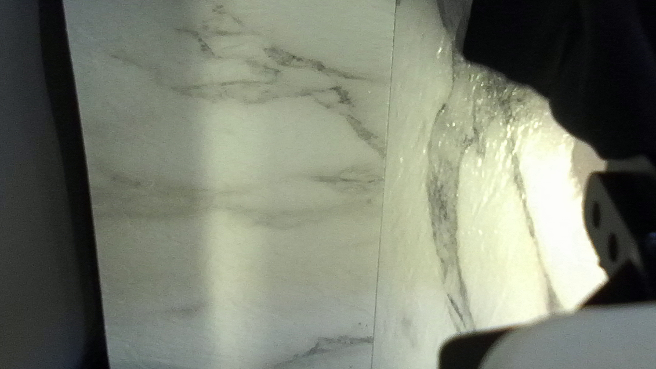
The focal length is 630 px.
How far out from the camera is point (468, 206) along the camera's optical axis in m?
0.325

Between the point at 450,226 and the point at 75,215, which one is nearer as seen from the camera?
the point at 450,226

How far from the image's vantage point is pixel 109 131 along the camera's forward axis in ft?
1.089

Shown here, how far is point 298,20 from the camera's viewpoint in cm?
29.6

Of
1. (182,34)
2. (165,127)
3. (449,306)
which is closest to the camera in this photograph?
(182,34)

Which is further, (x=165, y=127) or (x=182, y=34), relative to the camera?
(x=165, y=127)

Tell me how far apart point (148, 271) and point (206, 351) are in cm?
6.1

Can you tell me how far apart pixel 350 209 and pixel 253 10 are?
0.112m

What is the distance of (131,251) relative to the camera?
361 mm

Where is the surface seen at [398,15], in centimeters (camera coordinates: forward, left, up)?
(28.9, -3.3, 7.9)

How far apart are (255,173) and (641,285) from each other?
25.0 cm

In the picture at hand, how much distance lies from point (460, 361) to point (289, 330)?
11.20 inches

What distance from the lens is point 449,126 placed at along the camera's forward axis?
1.010ft

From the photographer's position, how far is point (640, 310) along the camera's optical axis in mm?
74

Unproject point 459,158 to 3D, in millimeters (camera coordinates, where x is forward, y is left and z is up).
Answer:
(314, -67, 13)

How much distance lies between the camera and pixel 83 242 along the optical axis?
0.365 m

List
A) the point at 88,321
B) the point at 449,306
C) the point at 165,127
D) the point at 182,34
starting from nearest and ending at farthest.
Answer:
the point at 182,34, the point at 165,127, the point at 449,306, the point at 88,321

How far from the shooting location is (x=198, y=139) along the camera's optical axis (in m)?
0.328

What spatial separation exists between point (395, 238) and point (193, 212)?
0.110 m

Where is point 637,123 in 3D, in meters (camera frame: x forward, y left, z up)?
(0.136, -0.070, 0.014)

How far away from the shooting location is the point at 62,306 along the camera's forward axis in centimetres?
37.1

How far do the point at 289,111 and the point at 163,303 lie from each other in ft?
0.462

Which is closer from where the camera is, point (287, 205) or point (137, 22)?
point (137, 22)
